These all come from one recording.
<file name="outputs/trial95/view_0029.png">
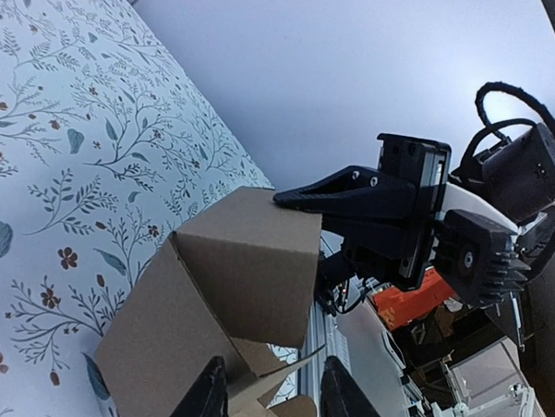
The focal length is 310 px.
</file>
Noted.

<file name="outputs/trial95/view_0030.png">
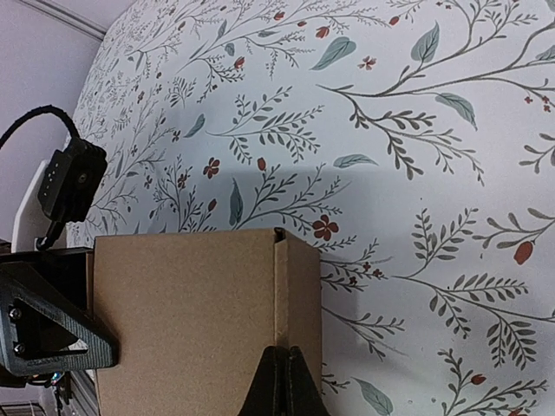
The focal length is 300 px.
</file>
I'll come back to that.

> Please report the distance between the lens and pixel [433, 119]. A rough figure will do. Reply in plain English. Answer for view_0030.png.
From where the picture was taken, pixel [433, 119] is about 0.13 meters away.
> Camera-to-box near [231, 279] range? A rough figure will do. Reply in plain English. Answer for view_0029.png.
The range from the camera to the box near [231, 279] is 0.12 meters.
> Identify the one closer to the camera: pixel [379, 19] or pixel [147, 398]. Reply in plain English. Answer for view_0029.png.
Of the two, pixel [379, 19] and pixel [147, 398], the one nearest the camera is pixel [147, 398].
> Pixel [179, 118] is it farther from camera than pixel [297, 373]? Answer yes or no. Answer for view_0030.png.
yes
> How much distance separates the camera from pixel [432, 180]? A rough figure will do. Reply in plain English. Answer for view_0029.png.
Pixel [432, 180] appears at a camera distance of 0.17 meters.
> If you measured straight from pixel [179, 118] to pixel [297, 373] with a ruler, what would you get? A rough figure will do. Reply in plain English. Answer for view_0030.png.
The distance separating pixel [179, 118] and pixel [297, 373] is roughly 0.25 meters.
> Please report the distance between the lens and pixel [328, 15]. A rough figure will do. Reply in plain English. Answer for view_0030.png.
The range from the camera to pixel [328, 15] is 0.18 meters.
